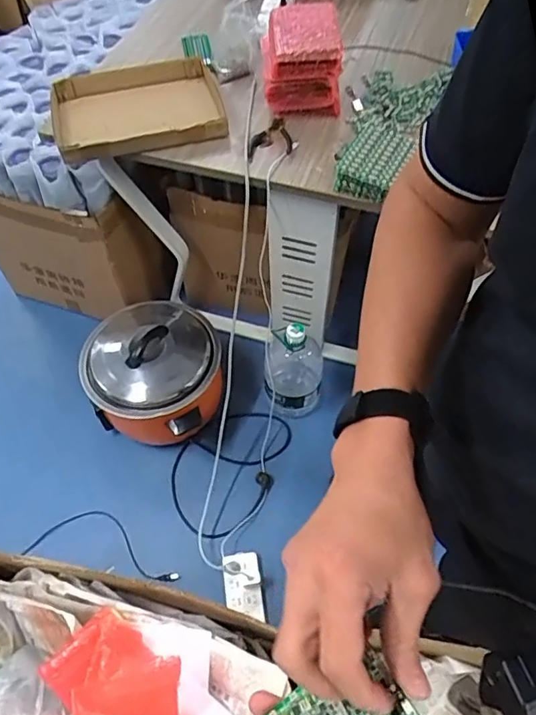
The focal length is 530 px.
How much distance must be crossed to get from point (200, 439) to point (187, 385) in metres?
0.24

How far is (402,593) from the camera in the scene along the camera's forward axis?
0.30m

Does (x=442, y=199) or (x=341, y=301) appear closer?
(x=442, y=199)

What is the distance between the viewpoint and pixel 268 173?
1.18 metres

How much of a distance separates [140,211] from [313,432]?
831mm

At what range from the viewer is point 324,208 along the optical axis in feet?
4.00

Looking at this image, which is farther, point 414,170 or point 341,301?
point 341,301

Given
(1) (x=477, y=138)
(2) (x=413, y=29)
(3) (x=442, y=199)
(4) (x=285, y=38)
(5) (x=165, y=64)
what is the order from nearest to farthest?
(1) (x=477, y=138) → (3) (x=442, y=199) → (4) (x=285, y=38) → (5) (x=165, y=64) → (2) (x=413, y=29)

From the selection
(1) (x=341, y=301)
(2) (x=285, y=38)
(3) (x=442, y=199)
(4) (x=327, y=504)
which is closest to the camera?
(4) (x=327, y=504)

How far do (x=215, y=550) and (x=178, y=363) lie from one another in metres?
0.53

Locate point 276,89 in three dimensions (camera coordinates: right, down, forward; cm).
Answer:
(1.9, -60.2, 120.7)

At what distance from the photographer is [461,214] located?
434 mm

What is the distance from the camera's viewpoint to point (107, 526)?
1533 millimetres

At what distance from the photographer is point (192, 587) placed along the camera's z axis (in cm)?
139.0

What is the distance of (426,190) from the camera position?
42.7 cm

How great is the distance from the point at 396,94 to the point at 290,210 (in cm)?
42.6

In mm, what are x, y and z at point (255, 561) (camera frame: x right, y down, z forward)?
(-34, 542, 1405)

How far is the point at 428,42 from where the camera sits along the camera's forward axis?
4.905 feet

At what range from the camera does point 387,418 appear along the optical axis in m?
0.35

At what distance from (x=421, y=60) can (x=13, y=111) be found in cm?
113.3

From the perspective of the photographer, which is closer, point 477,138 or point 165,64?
point 477,138

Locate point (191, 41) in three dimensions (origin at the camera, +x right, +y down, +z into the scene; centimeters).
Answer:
(-20.4, -84.6, 144.4)

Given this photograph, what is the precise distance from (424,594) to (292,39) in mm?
1218
